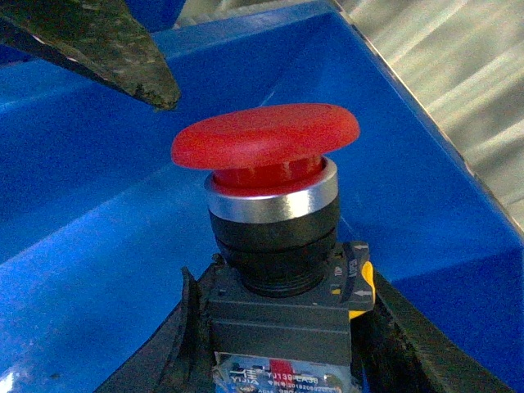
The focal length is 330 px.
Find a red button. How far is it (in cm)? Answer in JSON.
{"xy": [266, 146], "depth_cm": 6.2}
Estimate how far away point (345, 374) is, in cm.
7.3
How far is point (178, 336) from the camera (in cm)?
6.7
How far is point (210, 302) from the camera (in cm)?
7.4
